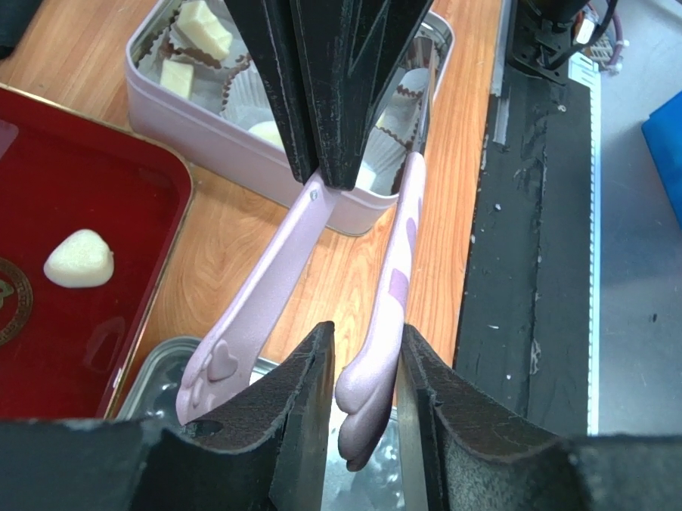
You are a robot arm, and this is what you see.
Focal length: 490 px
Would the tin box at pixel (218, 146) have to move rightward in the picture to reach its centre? Yes.
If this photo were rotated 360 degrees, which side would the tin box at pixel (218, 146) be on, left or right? Left.
